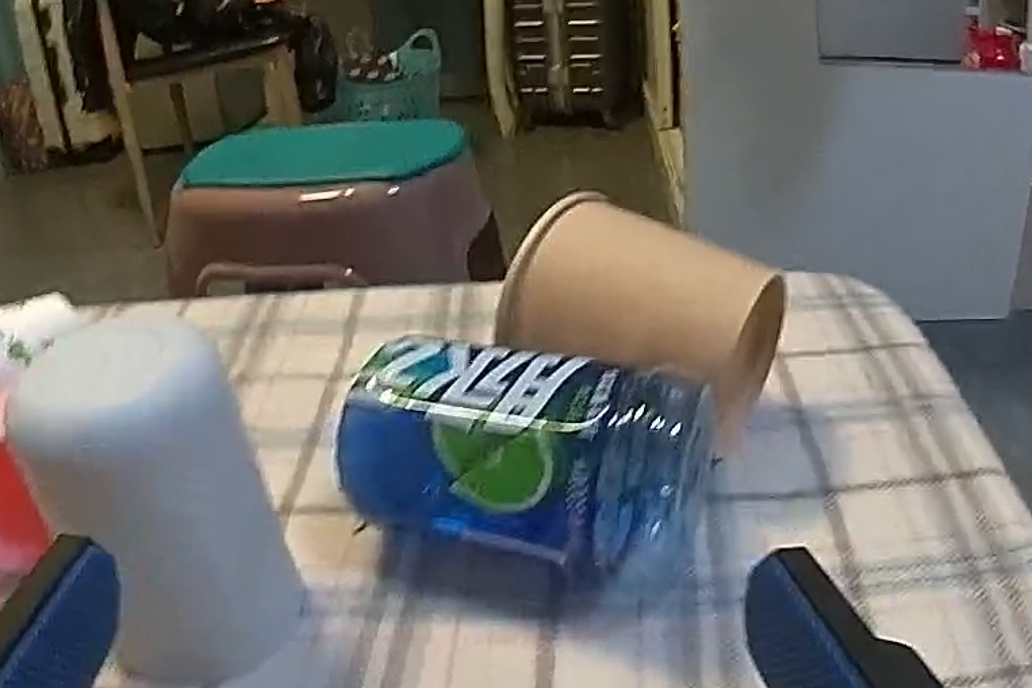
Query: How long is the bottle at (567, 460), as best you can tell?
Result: Around 4.5 inches.
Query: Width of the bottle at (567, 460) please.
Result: Around 2.4 inches.
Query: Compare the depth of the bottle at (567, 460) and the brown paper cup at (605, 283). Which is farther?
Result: The brown paper cup.
